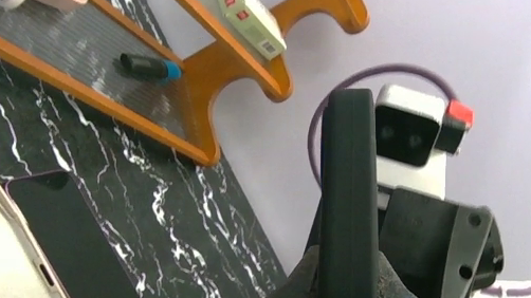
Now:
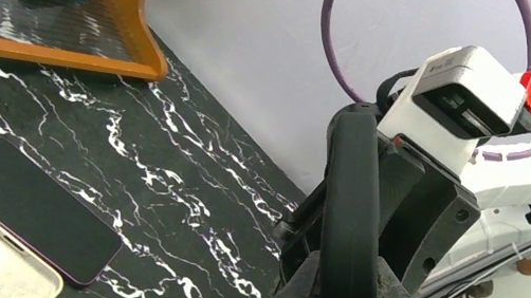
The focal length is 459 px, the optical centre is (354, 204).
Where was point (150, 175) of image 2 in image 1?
[179, 250]
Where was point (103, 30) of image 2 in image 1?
[172, 110]
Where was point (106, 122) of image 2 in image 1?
[154, 188]
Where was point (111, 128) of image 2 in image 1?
[157, 195]
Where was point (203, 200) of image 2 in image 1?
[219, 288]
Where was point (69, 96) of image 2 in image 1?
[130, 157]
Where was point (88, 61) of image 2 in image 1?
[154, 129]
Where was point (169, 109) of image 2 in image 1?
[208, 195]
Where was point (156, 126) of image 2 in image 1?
[194, 206]
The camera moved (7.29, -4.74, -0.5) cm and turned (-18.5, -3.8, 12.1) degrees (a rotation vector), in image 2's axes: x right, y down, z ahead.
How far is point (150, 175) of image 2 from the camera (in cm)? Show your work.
In image 1: (179, 250)
Lens distortion: small
With the camera's turn undone = (179, 250) rotated by (18.5, 3.8, -12.1) degrees = (210, 134)
Shift in x = 210 - 150 = 60 px
Pixels from centre = 210 - 354 = -144 px
Depth = (focal length · move right - pixels from centre · move ahead) / shift = (459 · 7.29 - (-144) · (-0.5)) / 60 = (3346.11 - 72) / 60 = 3274.11 / 60 = 54.6 cm
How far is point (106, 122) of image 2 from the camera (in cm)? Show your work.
In image 1: (154, 188)
Lens distortion: small
With the camera's turn undone = (154, 188) rotated by (18.5, 3.8, -12.1) degrees = (166, 78)
Shift in x = 166 - 106 = 60 px
Pixels from centre = 166 - 354 = -188 px
Depth = (focal length · move right - pixels from centre · move ahead) / shift = (459 · 7.29 - (-188) · (-0.5)) / 60 = (3346.11 - 94) / 60 = 3252.11 / 60 = 54.2 cm
